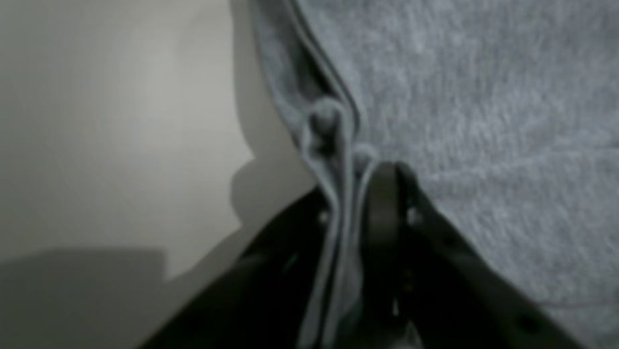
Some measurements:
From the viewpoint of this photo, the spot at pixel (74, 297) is 12 centimeters away.
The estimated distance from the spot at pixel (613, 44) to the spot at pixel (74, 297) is 19 centimeters.
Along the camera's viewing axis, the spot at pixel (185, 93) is 12 centimeters out.
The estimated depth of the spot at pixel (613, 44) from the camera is 12 centimeters.
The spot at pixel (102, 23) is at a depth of 12 centimeters.
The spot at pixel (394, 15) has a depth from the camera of 12 centimeters.
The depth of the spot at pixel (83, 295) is 12 centimeters.
